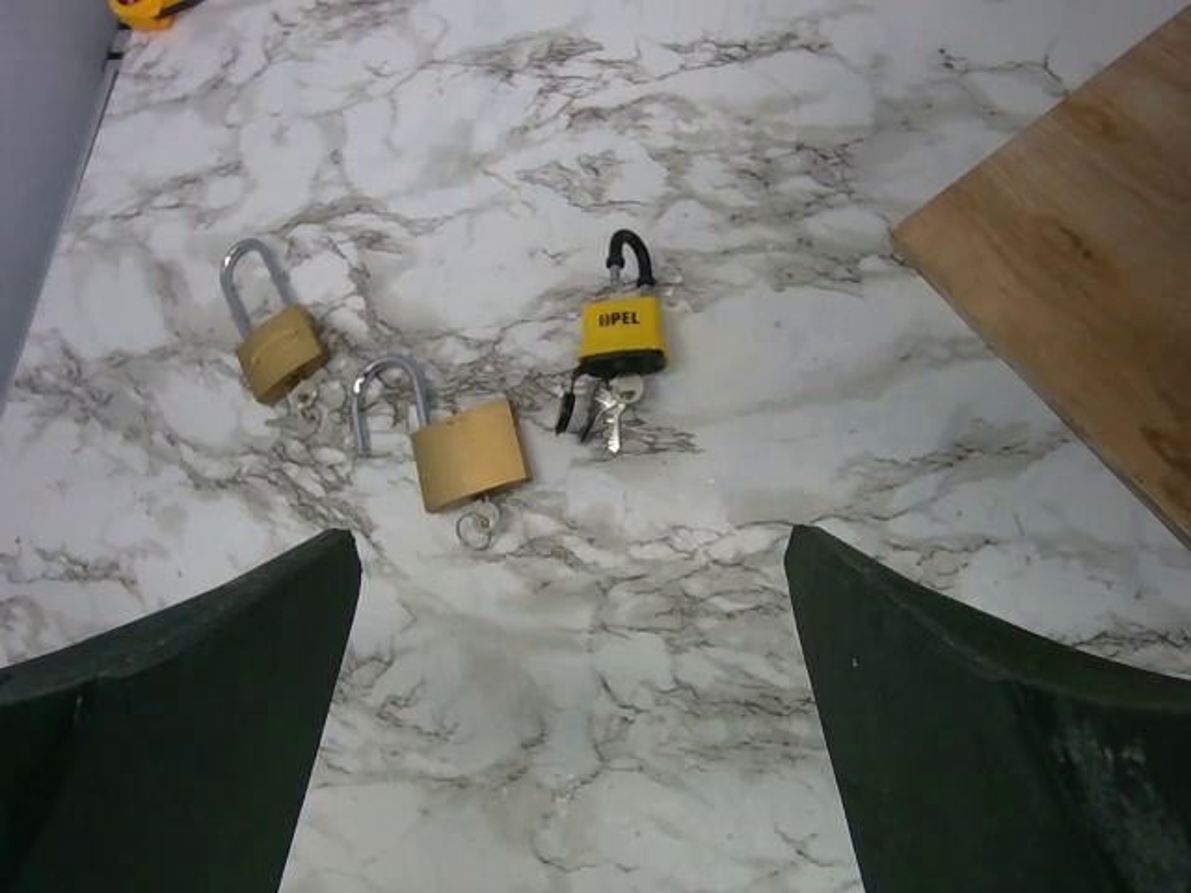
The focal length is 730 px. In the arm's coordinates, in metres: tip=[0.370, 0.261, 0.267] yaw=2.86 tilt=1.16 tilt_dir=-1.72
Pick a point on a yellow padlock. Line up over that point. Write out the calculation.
Yellow padlock: at (624, 332)
Spot straight below the gripper: (732, 608)
Error right in the image ≈ -0.045 m
Error up in the image ≈ 0.147 m
Image right, in the arm's axes = (cos(yaw), sin(yaw)) = (cos(2.86), sin(2.86)) = (-0.961, 0.278)
Image up, in the arm's axes = (-sin(yaw), cos(yaw)) = (-0.278, -0.961)
Move = error right * image right + error up * image up = -0.045 * (-0.961, 0.278) + 0.147 * (-0.278, -0.961) = (0.002, -0.154) m
Goal = tip + move = (0.370, 0.261) + (0.002, -0.154) = (0.372, 0.107) m
Distance to move = sqrt(0.002^2 + (-0.154)^2) = 0.154 m
Lined up already (within 0.02 m)? 0.154 >= 0.02, so no
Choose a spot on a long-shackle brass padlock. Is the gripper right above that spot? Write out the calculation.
Long-shackle brass padlock: at (280, 350)
Spot straight below the gripper: (732, 608)
Error right in the image ≈ -0.281 m
Error up in the image ≈ 0.173 m
Image right, in the arm's axes = (cos(yaw), sin(yaw)) = (cos(2.86), sin(2.86)) = (-0.961, 0.278)
Image up, in the arm's axes = (-sin(yaw), cos(yaw)) = (-0.278, -0.961)
Move = error right * image right + error up * image up = -0.281 * (-0.961, 0.278) + 0.173 * (-0.278, -0.961) = (0.222, -0.244) m
Goal = tip + move = (0.370, 0.261) + (0.222, -0.244) = (0.592, 0.017) m
Distance to move = sqrt(0.222^2 + (-0.244)^2) = 0.330 m
Lined up (within 0.02 m)? 0.330 >= 0.02, so no
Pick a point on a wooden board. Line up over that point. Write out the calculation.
Wooden board: at (1080, 261)
Spot straight below the gripper: (732, 608)
Error right in the image ≈ 0.181 m
Error up in the image ≈ 0.159 m
Image right, in the arm's axes = (cos(yaw), sin(yaw)) = (cos(2.86), sin(2.86)) = (-0.961, 0.278)
Image up, in the arm's axes = (-sin(yaw), cos(yaw)) = (-0.278, -0.961)
Move = error right * image right + error up * image up = 0.181 * (-0.961, 0.278) + 0.159 * (-0.278, -0.961) = (-0.218, -0.102) m
Goal = tip + move = (0.370, 0.261) + (-0.218, -0.102) = (0.152, 0.159) m
Distance to move = sqrt((-0.218)^2 + (-0.102)^2) = 0.241 m
Lined up already (within 0.02 m)? 0.241 >= 0.02, so no
